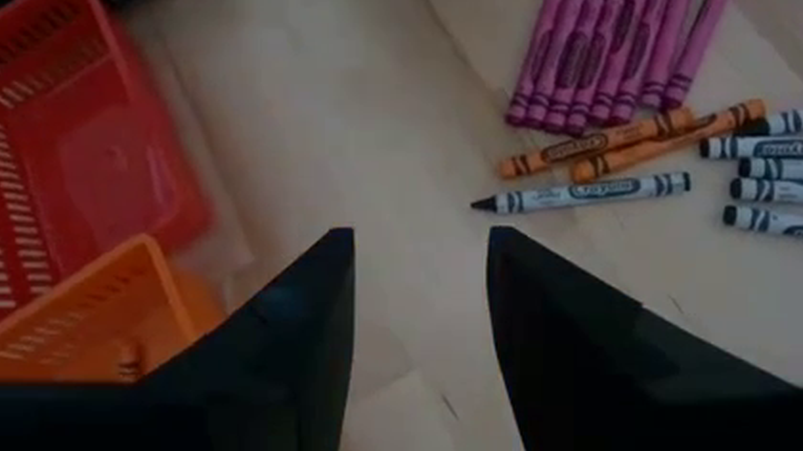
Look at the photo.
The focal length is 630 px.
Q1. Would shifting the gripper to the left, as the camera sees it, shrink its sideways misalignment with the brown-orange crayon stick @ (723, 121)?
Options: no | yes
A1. no

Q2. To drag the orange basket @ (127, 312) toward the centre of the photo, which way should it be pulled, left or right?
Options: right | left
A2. right

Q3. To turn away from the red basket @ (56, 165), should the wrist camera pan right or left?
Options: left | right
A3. right

